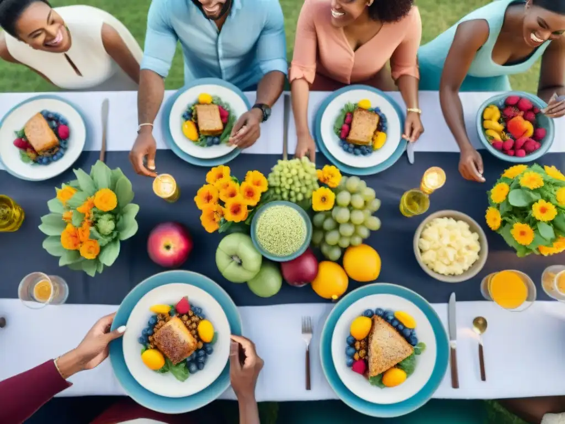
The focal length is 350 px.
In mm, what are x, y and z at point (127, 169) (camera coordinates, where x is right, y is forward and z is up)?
(-466, 1061, 127)

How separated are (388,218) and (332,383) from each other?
475mm

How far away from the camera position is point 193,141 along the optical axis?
40.7 inches

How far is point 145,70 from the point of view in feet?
3.83

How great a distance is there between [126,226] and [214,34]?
0.70m

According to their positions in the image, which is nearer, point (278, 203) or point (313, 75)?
point (278, 203)

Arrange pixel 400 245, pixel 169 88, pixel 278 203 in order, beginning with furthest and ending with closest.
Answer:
pixel 169 88, pixel 400 245, pixel 278 203

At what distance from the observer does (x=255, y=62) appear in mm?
1354

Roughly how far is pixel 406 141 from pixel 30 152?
1096mm

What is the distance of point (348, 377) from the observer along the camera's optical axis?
0.91 meters

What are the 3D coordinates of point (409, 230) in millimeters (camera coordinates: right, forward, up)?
(366, 1020, -53)

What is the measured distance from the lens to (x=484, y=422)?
1.19 meters

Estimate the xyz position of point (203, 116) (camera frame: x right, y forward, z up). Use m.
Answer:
(-0.23, 1.03, 0.28)

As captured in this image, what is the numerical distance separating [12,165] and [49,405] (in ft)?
2.46

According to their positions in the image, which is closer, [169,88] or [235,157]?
[235,157]

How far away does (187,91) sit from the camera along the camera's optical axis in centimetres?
107

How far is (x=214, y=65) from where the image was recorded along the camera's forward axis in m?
1.33

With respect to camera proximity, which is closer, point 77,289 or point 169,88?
point 77,289

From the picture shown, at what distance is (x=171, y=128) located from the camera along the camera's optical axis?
1.05 meters

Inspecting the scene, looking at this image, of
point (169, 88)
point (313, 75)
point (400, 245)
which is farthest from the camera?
point (169, 88)

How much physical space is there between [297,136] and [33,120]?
2.52 ft

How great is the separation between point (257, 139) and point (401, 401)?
32.3 inches

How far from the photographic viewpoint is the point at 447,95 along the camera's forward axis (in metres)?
1.09
